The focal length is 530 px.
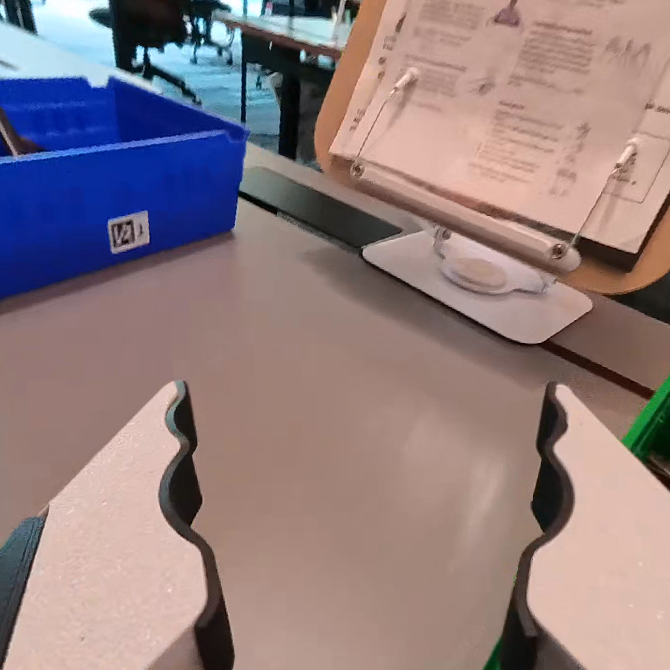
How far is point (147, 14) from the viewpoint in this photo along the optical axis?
3.59m

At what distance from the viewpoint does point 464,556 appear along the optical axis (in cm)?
27.7

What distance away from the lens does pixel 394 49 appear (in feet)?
1.67

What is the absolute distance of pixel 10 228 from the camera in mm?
419

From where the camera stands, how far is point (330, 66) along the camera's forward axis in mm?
2191

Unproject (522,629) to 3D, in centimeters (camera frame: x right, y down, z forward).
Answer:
(2.6, 4.0, 6.3)

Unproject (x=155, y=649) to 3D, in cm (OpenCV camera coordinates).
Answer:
(-2.2, 4.0, 6.1)

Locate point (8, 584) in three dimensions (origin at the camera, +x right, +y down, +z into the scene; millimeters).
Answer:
(-46, 36, 72)

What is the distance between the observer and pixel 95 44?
4.83 meters

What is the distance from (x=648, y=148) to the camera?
1.312 feet

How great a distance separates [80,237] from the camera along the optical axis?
0.47 meters

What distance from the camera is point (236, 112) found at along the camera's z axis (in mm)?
4207
